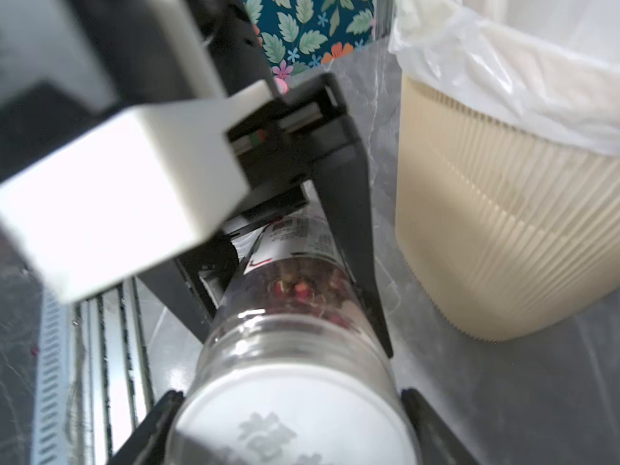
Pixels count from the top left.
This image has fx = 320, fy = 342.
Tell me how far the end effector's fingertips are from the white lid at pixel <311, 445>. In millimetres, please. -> 23
